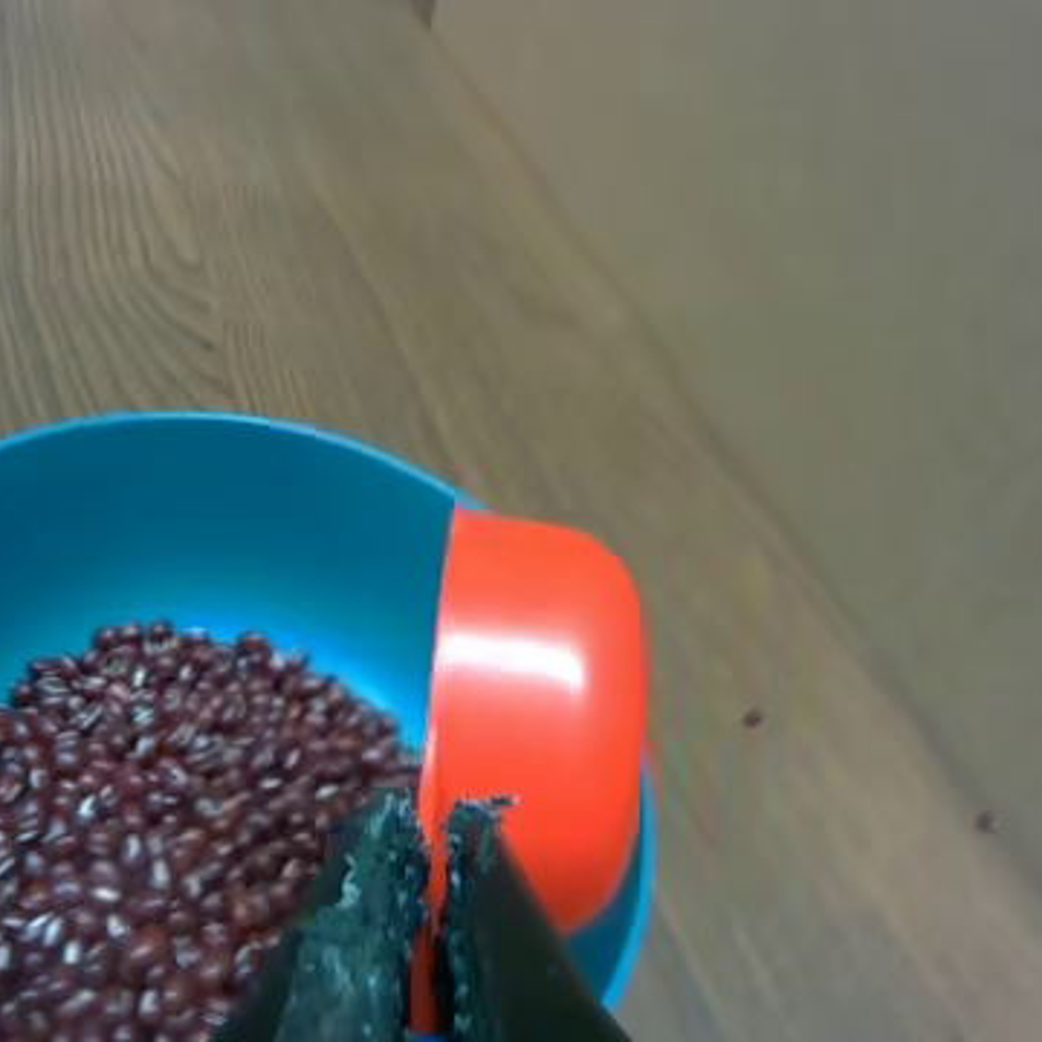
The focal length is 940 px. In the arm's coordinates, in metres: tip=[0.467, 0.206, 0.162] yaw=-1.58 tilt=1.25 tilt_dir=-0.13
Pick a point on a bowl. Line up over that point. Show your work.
Bowl: at (233, 522)
Where the gripper would land: below the image
Gap right in the image ≈ -0.027 m
Gap up in the image ≈ 0.131 m
Image right, in the arm's axes = (cos(yaw), sin(yaw)) = (cos(-1.58), sin(-1.58)) = (-0.009, -1.000)
Image up, in the arm's axes = (-sin(yaw), cos(yaw)) = (1.000, -0.009)
Move = gap right * image right + gap up * image up = -0.027 * (-0.009, -1.000) + 0.131 * (1.000, -0.009) = (0.131, 0.026) m
Goal = tip + move = (0.467, 0.206) + (0.131, 0.026) = (0.598, 0.232) m
Length of the move = sqrt(0.131^2 + 0.026^2) = 0.134 m
Lined up to begin with (within 0.02 m)? 0.134 >= 0.02, so no
